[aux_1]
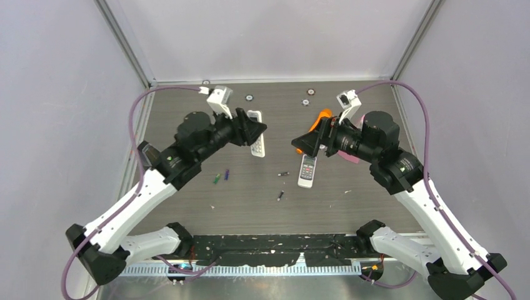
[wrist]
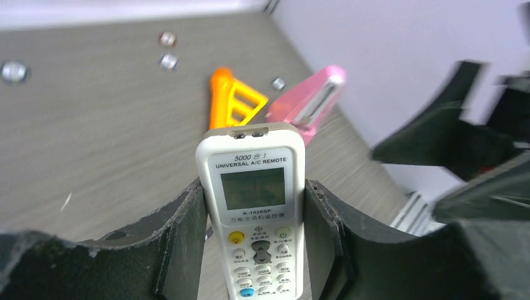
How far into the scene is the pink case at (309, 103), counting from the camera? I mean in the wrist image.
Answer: 52.7 centimetres
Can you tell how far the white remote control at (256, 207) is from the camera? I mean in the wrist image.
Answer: 13.4 centimetres
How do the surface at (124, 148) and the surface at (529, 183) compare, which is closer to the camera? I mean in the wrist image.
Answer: the surface at (529, 183)
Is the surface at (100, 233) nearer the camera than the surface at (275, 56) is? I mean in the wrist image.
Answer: yep
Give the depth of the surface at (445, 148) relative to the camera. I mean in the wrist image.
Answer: 25.7 centimetres
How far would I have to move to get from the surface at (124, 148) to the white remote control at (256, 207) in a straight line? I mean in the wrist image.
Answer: 40.1 centimetres
